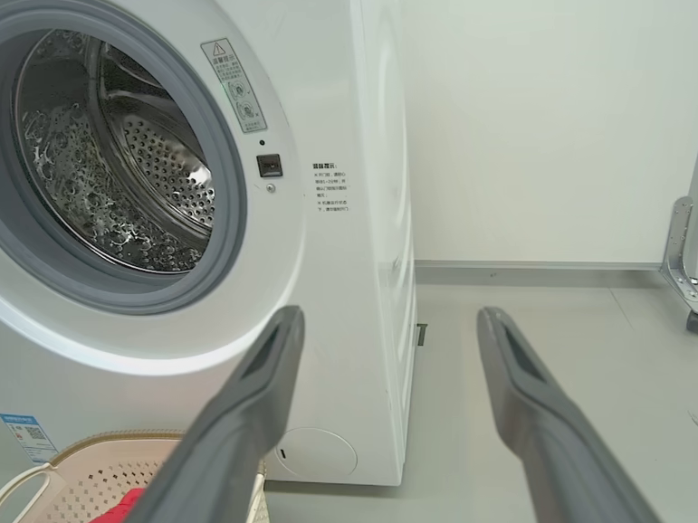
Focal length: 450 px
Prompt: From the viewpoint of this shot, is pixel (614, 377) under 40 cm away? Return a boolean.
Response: False

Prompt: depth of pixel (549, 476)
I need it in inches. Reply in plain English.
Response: In this image, the depth of pixel (549, 476) is roughly 2.6 in.

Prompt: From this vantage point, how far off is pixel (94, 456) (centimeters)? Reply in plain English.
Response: Pixel (94, 456) lies at roughly 56.1 cm from the camera.

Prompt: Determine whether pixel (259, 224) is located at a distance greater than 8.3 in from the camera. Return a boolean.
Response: True

